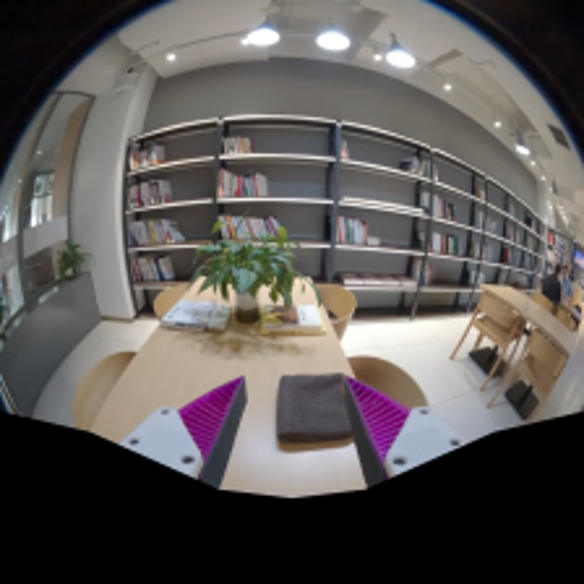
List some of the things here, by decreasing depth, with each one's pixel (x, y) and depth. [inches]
black metal bookshelf: [431, 207]; 75.6 in
wooden chair: [335, 298]; 52.1 in
wooden chair: [168, 298]; 43.2 in
yellow book: [301, 319]; 32.2 in
book: [189, 314]; 32.1 in
green potted plant: [243, 267]; 28.6 in
wooden chair: [379, 374]; 26.8 in
wooden table: [173, 368]; 22.4 in
dark brown folded towel: [308, 408]; 17.4 in

